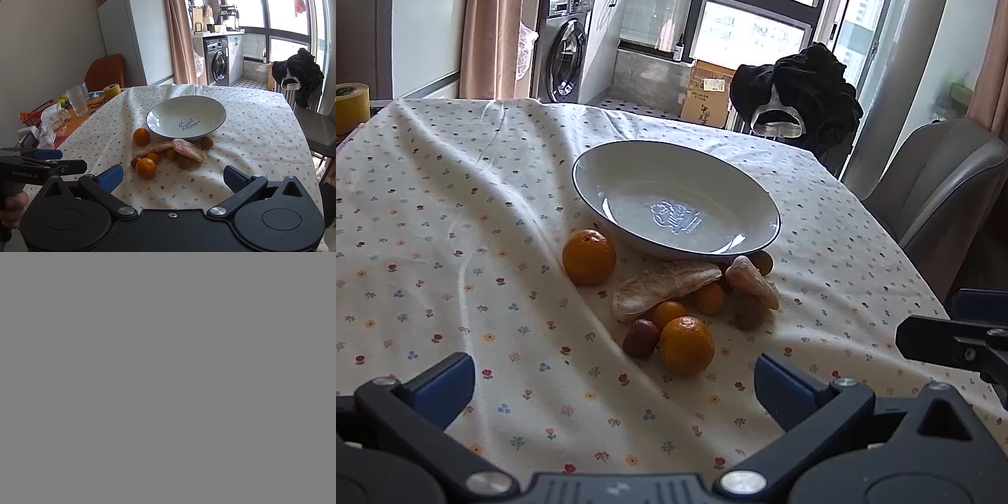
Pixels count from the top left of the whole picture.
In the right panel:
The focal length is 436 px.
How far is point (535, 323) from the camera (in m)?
0.305
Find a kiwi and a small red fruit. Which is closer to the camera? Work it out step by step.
Kiwi: pixel (749, 311), depth ≈ 32.8 cm
Small red fruit: pixel (641, 338), depth ≈ 28.6 cm
Compare the depths: 28.6 < 32.8
Closer to the camera: small red fruit
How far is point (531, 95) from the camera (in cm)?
179.9
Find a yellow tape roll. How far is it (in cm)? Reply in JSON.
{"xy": [343, 109], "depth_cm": 47.1}
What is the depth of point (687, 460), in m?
0.238
